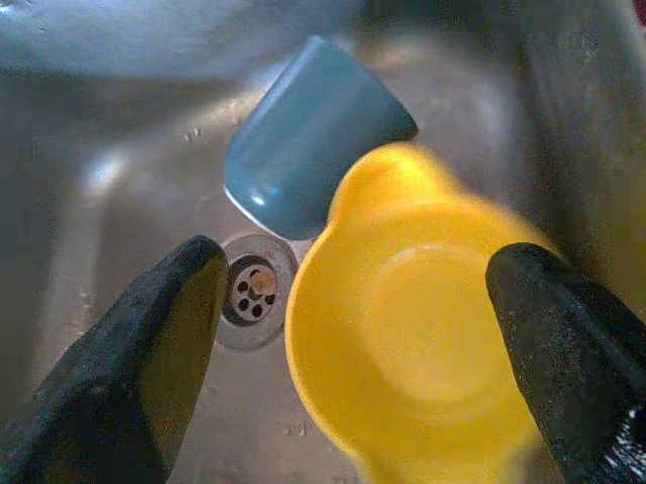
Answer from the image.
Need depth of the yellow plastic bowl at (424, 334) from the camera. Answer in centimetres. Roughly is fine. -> roughly 16 cm
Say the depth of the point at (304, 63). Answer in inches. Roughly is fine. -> roughly 8 in
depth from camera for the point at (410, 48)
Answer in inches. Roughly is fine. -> roughly 10 in
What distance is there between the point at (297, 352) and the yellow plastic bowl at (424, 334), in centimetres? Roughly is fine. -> roughly 6 cm
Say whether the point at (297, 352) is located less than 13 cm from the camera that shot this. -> no
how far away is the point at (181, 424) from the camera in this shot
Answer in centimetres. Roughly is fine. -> roughly 7 cm
